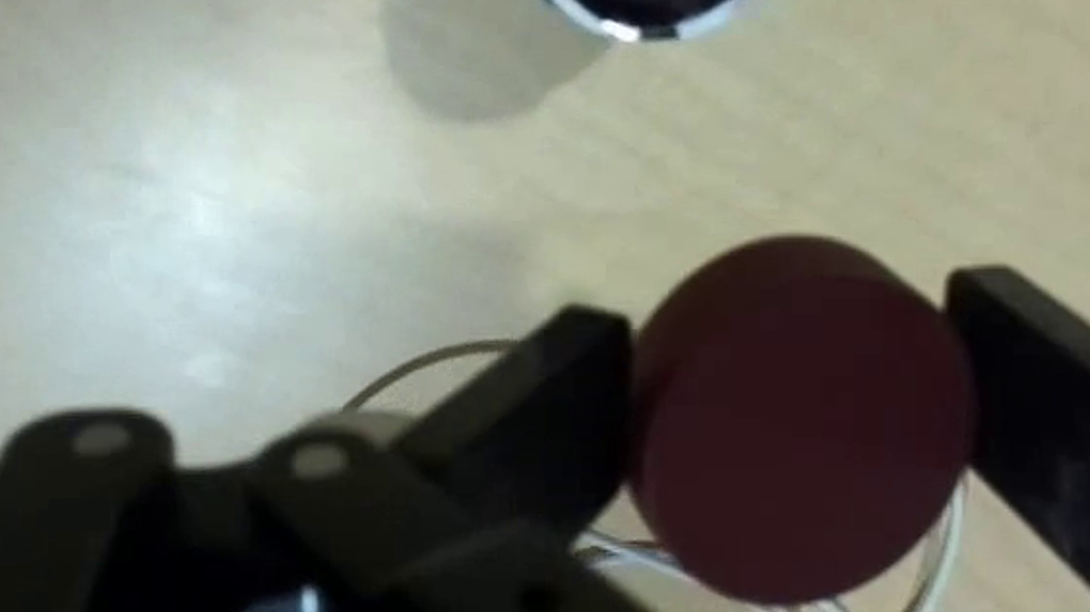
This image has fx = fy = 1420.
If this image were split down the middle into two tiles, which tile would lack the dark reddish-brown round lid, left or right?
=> left
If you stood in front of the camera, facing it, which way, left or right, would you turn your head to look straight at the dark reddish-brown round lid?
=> left
